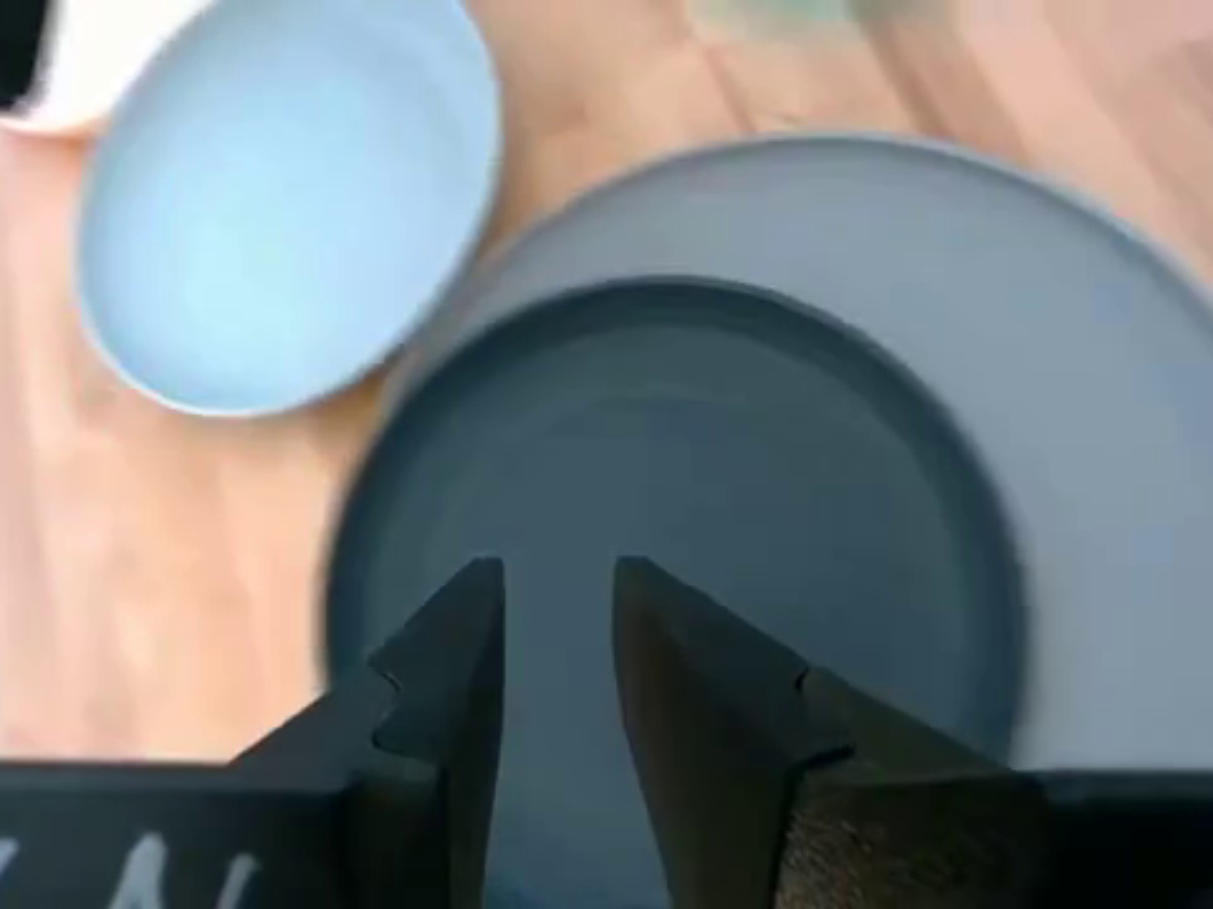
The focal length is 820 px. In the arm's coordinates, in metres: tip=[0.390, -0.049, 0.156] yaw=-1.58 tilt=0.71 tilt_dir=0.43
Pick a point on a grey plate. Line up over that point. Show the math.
Grey plate: pixel (668, 420)
Where the gripper would land: (703, 658)
Error right in the picture ≈ -0.004 m
Error up in the picture ≈ 0.072 m
Picture right, in the arm's axes = (cos(yaw), sin(yaw)) = (cos(-1.58), sin(-1.58)) = (-0.009, -1.000)
Picture up, in the arm's axes = (-sin(yaw), cos(yaw)) = (1.000, -0.009)
Move = error right * picture right + error up * picture up = -0.004 * (-0.009, -1.000) + 0.072 * (1.000, -0.009) = (0.072, 0.003) m
Goal = tip + move = (0.390, -0.049) + (0.072, 0.003) = (0.462, -0.046) m
Distance to move = sqrt(0.072^2 + 0.003^2) = 0.072 m
Lined up before moving (within 0.02 m)? 0.072 >= 0.02, so no
